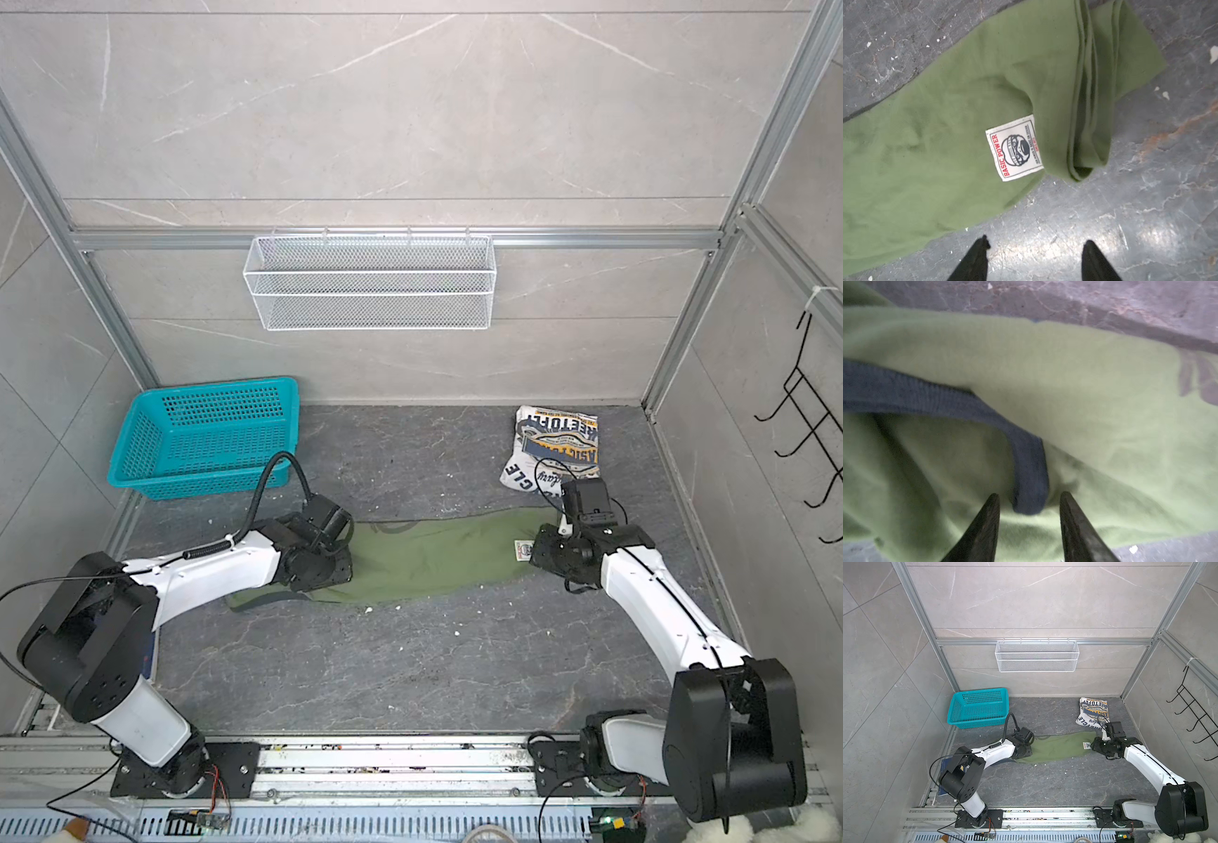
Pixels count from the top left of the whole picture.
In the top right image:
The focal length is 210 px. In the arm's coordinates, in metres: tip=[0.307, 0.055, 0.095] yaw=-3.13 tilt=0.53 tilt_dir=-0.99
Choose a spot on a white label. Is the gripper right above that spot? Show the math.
White label: at (1016, 149)
Where the gripper would land: (1063, 190)
Offset right in the image ≈ -0.030 m
Offset up in the image ≈ 0.035 m
Image right, in the arm's axes = (cos(yaw), sin(yaw)) = (cos(-3.13), sin(-3.13)) = (-1.000, -0.012)
Image up, in the arm's axes = (-sin(yaw), cos(yaw)) = (0.012, -1.000)
Move = offset right · image right + offset up · image up = -0.030 · (-1.000, -0.012) + 0.035 · (0.012, -1.000) = (0.030, -0.035) m
Goal = tip + move = (0.307, 0.055) + (0.030, -0.035) = (0.337, 0.020) m
Length of the move = √(0.030² + (-0.035)²) = 0.046 m
Lined up (within 0.02 m)? 0.046 ≥ 0.02, so no
